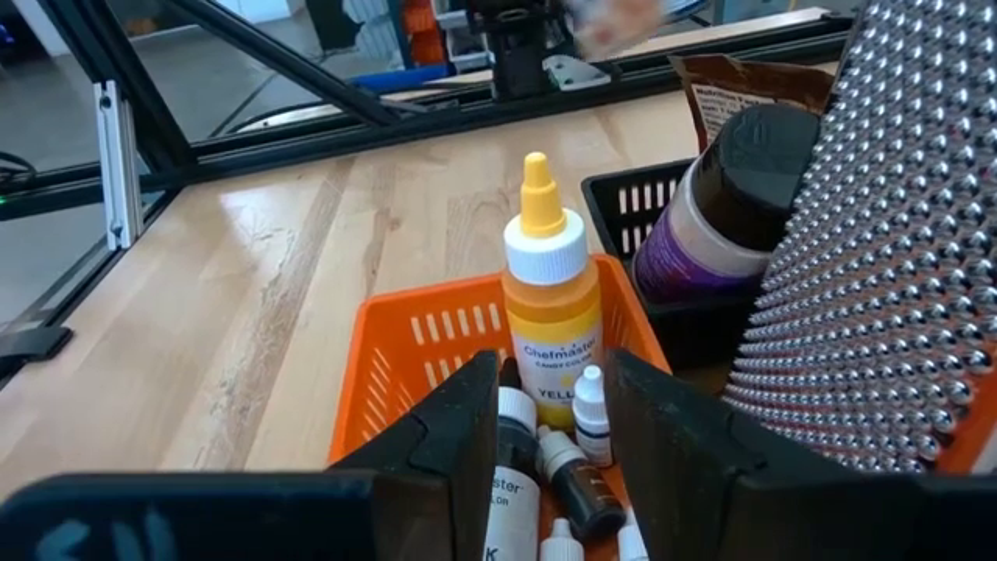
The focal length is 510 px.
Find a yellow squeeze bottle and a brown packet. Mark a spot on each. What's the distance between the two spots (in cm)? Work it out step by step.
Yellow squeeze bottle: at (552, 273), depth ≈ 16.4 cm
Brown packet: at (728, 84), depth ≈ 20.3 cm
Gap in the image plane ≈ 10.8 cm
Depth gap = 20.3 - 16.4 = 3.9 cm
Distance = sqrt(gap in the image plane^2 + depth gap^2) = sqrt(10.8^2 + 3.9^2) = 11.5 cm
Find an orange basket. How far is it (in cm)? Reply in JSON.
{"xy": [424, 328], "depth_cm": 22.6}
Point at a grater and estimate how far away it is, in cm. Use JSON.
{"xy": [863, 373], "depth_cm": 10.6}
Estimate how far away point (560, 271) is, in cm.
16.4
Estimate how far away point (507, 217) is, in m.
0.363
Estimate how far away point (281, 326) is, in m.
0.309
